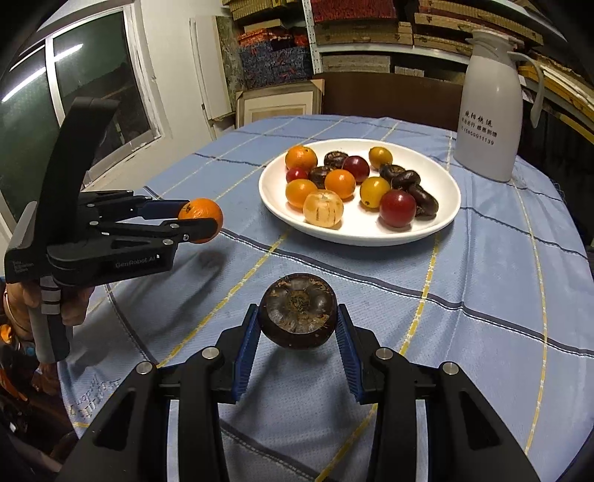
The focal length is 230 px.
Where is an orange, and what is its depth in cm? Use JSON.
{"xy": [300, 156], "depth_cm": 29.7}
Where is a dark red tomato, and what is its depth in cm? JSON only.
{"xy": [397, 204], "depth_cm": 20.4}
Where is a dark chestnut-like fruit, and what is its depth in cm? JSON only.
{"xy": [297, 310], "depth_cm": 10.9}
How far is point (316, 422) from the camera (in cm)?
11.7
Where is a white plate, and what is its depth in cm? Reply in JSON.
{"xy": [359, 226], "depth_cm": 23.5}
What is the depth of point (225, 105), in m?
1.29
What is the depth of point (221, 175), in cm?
39.8
